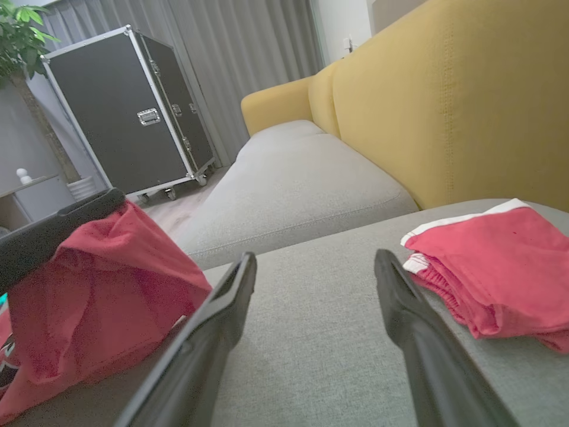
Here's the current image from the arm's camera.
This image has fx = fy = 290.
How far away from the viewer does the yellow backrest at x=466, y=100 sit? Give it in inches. ~18.4 inches
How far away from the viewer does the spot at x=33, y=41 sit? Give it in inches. ~105.6 inches
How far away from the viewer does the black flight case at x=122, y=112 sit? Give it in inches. ~95.4 inches
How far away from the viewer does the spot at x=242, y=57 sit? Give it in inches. ~129.6 inches
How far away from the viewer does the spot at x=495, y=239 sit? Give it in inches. ~9.2 inches
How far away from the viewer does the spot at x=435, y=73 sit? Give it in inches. ~19.2 inches
